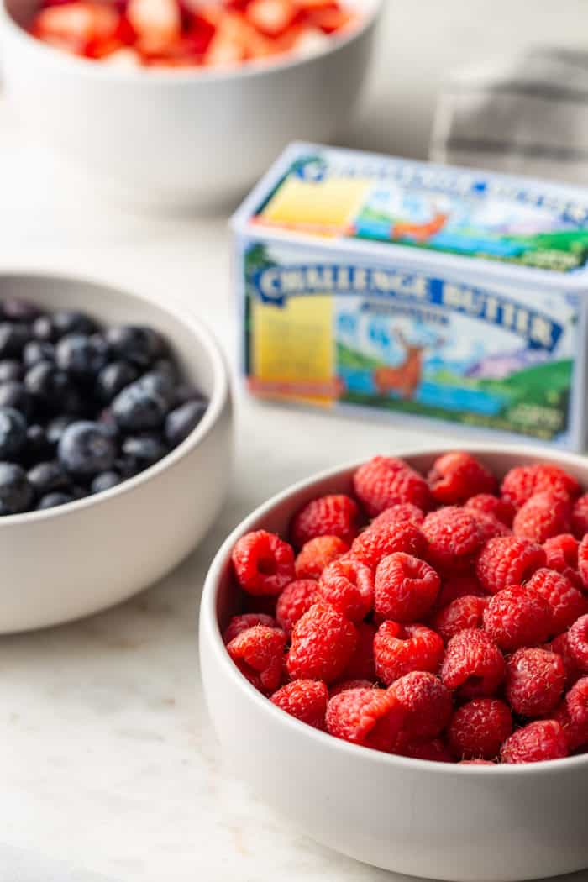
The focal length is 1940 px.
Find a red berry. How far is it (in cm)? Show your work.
Position in the image: (389, 485)
Edge pixels: (354, 480), (428, 490)
Size in the image = √((428 - 354)² + (490 - 480)²) = 75 px
Actual size ≈ 2.1 cm
Depth = focal length · actual size / size in the image = 1940 · 2.1 / 75 = 54.3 cm
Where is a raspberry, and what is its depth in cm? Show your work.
Position in the image: (321, 645)
Edge pixels: (305, 678), (336, 610)
Size in the image = √((336 - 305)² + (678 - 610)²) = 75 px
Actual size ≈ 1.9 cm
Depth = focal length · actual size / size in the image = 1940 · 1.9 / 75 = 49.1 cm
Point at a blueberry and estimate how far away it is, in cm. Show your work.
Position in the image: (135, 344)
Edge pixels: (106, 335), (163, 352)
Size in the image = √((163 - 106)² + (352 - 335)²) = 59 px
Actual size ≈ 1.9 cm
Depth = focal length · actual size / size in the image = 1940 · 1.9 / 59 = 62.5 cm
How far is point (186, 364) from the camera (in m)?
0.630
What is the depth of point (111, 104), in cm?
69.8
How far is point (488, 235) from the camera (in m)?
0.630
